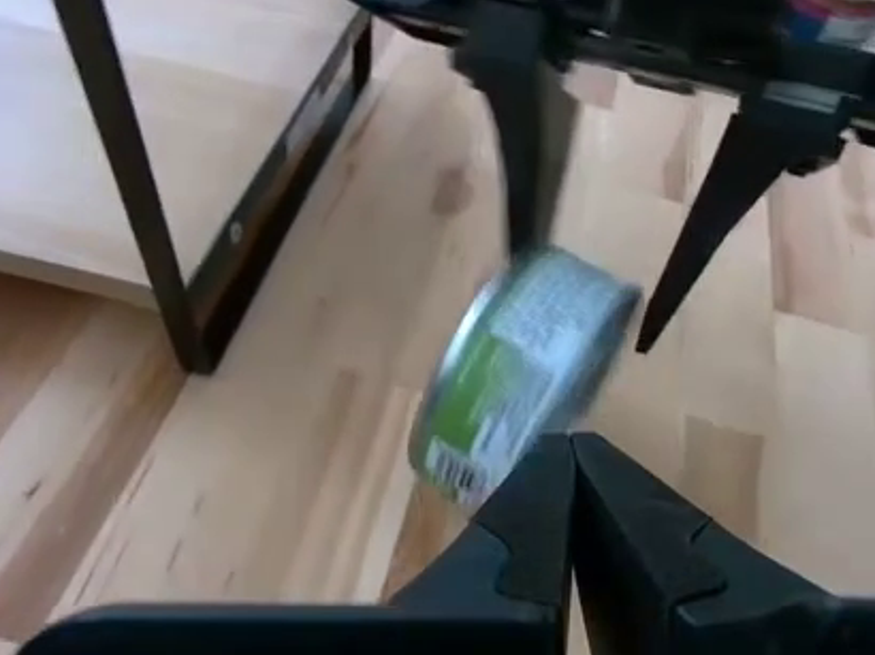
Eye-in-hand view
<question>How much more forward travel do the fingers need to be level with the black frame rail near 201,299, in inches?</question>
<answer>4.6 inches.</answer>
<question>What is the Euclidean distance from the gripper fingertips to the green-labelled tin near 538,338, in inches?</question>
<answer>2.7 inches.</answer>
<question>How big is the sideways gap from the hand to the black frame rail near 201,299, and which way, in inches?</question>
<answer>4.4 inches to the left.</answer>
